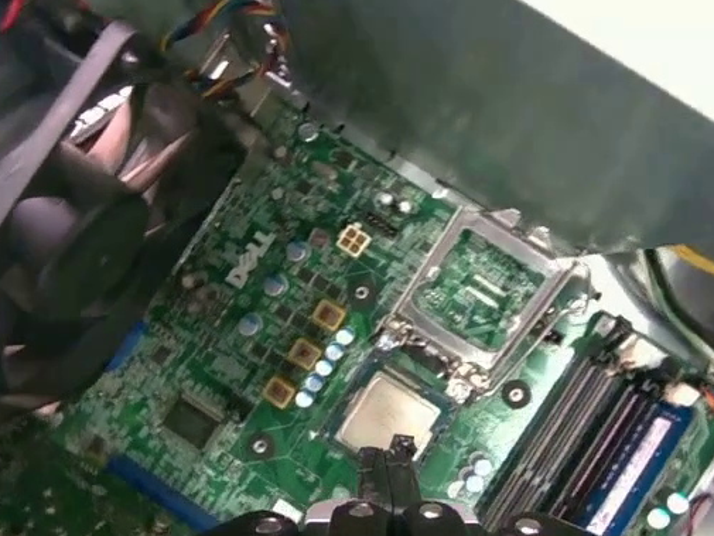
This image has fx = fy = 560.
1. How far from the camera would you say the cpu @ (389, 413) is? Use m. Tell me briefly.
Maybe 0.224 metres.
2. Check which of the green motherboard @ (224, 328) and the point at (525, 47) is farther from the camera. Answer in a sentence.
I think the green motherboard @ (224, 328).
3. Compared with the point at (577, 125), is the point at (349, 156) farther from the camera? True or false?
True
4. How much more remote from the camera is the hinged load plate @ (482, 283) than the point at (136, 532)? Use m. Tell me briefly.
Roughly 0.037 metres farther from the camera.
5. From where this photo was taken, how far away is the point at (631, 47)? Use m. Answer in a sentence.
Its depth is about 0.091 metres.
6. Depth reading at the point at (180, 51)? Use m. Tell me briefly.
Looks like 0.166 metres.
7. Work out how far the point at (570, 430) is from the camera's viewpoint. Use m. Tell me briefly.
0.225 metres.
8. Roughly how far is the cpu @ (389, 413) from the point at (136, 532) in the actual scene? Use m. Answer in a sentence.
My estimate is 0.100 metres.
